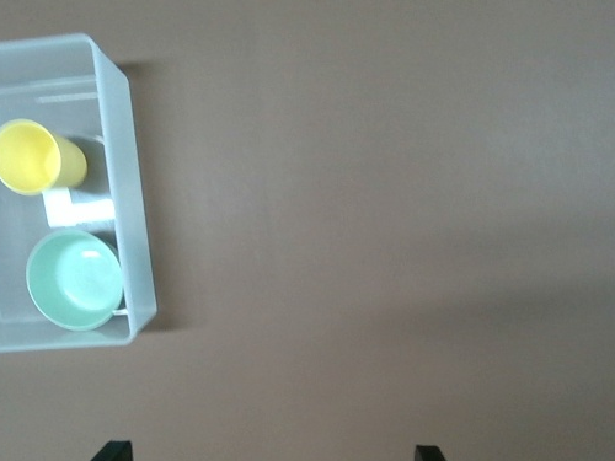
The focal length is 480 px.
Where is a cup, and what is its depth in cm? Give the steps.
Position in the image: (32, 159)
Edge pixels: (19, 193), (52, 132)
Size in the image = √((52 - 19)² + (193 - 132)²) = 69 px
True size ≈ 8.2 cm
Distance from the camera = focal length × true size / size in the image = 480 × 8.2 / 69 = 57.0 cm
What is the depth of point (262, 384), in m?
0.63
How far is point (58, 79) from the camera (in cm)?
57.2
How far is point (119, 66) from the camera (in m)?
0.57
